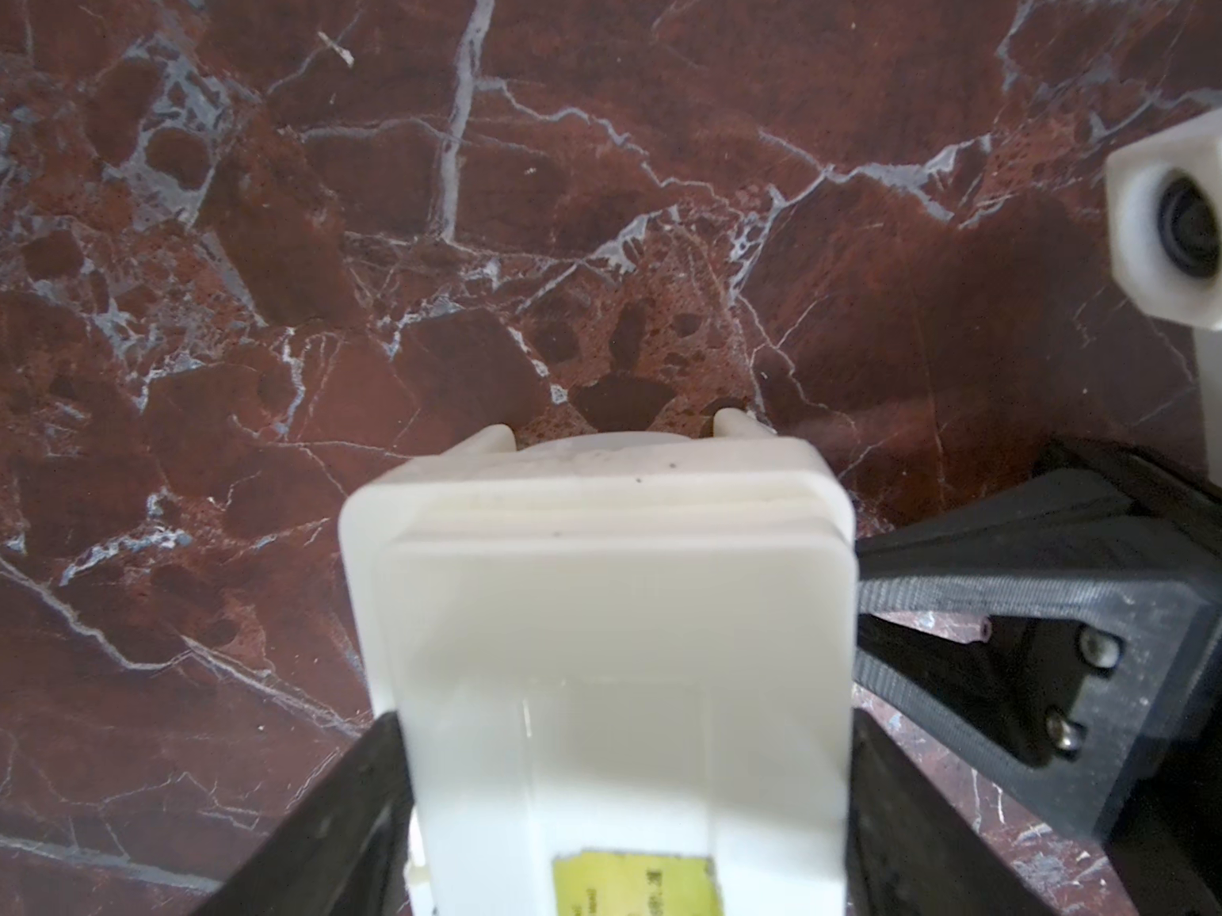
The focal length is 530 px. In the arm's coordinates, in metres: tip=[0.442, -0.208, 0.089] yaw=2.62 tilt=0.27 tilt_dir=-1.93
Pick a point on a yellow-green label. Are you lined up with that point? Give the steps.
Yellow-green label: pixel (603, 884)
Where the gripper would land: (630, 739)
Offset right in the image ≈ -0.004 m
Offset up in the image ≈ -0.015 m
Image right, in the arm's axes = (cos(yaw), sin(yaw)) = (cos(2.62), sin(2.62)) = (-0.867, 0.498)
Image up, in the arm's axes = (-sin(yaw), cos(yaw)) = (-0.498, -0.867)
Move = offset right × image right + offset up × image up = -0.004 × (-0.867, 0.498) + (-0.015) × (-0.498, -0.867) = (0.011, 0.011) m
Goal = tip + move = (0.442, -0.208) + (0.011, 0.011) = (0.453, -0.197) m
Distance to move = √(0.011² + 0.011²) = 0.016 m
Lined up (within 0.02 m)? 0.016 < 0.02, so yes
